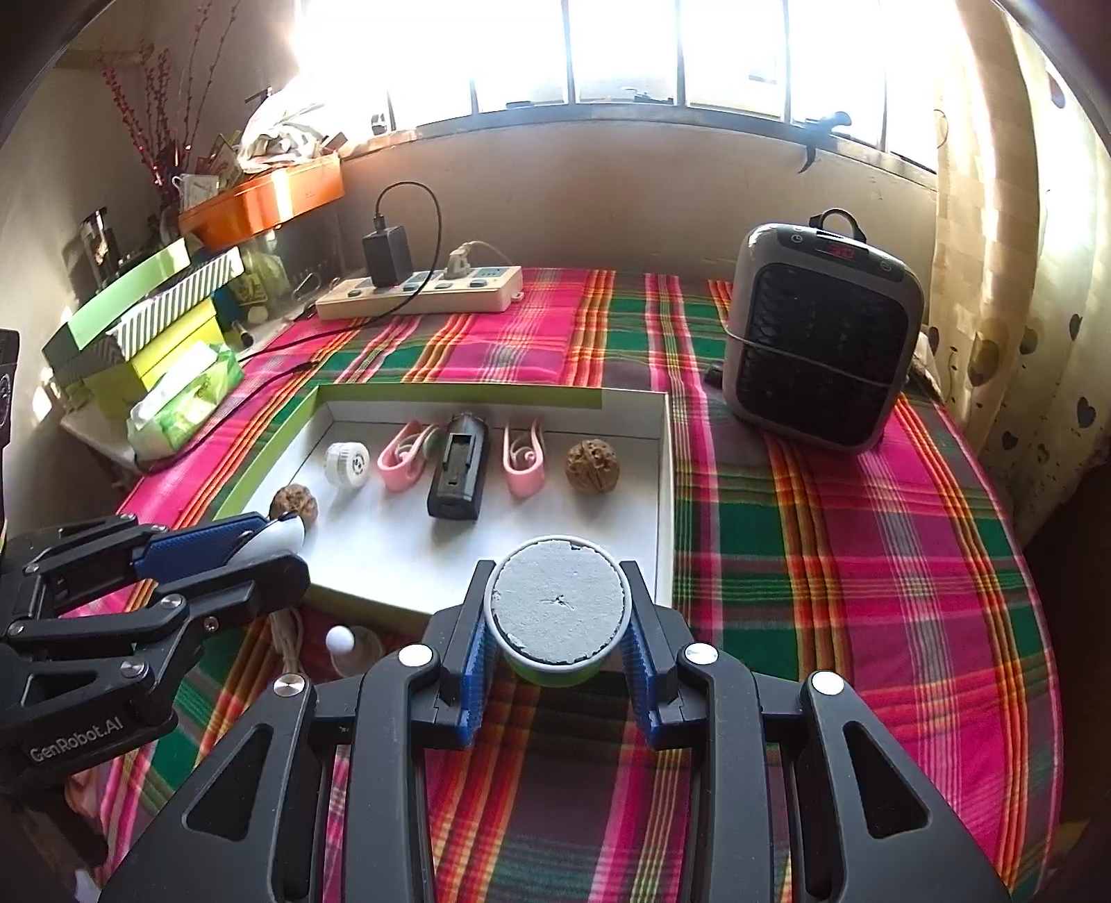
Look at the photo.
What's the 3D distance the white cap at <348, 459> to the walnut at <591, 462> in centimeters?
My estimate is 14 cm.
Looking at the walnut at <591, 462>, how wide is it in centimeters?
roughly 3 cm
